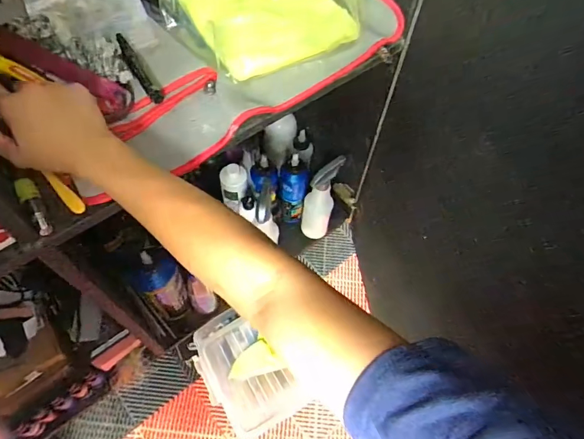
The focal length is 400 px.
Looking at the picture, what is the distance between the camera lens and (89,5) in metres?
0.56

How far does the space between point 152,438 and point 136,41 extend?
120.5cm

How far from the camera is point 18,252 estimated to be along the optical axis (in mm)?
399

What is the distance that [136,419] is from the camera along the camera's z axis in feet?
4.20

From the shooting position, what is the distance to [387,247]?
3.093 ft

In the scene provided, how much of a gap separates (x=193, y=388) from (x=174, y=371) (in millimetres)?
86

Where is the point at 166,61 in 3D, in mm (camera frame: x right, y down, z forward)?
(-174, -220, 542)

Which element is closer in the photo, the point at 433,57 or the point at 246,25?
the point at 246,25

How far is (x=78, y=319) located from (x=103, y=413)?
0.79 meters

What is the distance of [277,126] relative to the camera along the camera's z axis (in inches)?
38.29

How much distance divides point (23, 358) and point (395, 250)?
0.77 meters

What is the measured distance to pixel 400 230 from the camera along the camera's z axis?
0.87 m

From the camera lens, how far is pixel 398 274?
94.1 centimetres

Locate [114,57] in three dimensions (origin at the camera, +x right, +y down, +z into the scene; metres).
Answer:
(-0.212, -0.194, 0.463)

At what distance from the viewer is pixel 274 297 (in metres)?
0.33

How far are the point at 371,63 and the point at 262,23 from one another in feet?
0.55

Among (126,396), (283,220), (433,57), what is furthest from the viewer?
(126,396)

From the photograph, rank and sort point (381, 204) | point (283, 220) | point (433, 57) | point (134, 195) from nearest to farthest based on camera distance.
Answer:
point (134, 195)
point (433, 57)
point (381, 204)
point (283, 220)

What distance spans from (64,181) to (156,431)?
112.4cm

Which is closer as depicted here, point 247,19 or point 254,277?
point 254,277

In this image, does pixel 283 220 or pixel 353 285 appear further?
pixel 353 285

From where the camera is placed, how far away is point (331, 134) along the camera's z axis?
2.981ft

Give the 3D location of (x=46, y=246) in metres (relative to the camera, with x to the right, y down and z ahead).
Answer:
(-0.256, 0.028, 0.409)
